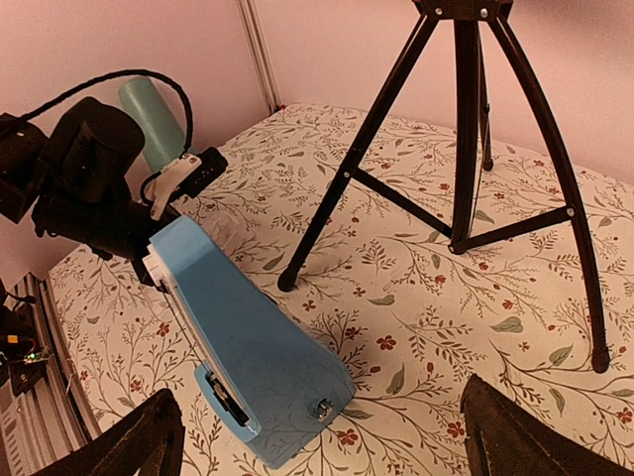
1. At what distance from the camera does pixel 79,338 appear? Roughly is fine.
Roughly 0.37m from the viewpoint.
2. Pixel 208,313 and pixel 82,138: how much farther off is the second one? Roughly is fine.
Something like 0.05m.
3. Give me the range from the camera to pixel 236,231. Roughly is fine.
Estimated at 0.47m.
4. Please determine how far apart pixel 208,313 and pixel 82,138 are. Roughly is fine.
About 0.17m, straight-line.
5. Can you tell me which is farther away, pixel 536,415 or pixel 500,14?
The more distant is pixel 536,415.
6. What's the z-distance of pixel 540,405 from the camera? Roughly is fine.
Its depth is about 0.22m.
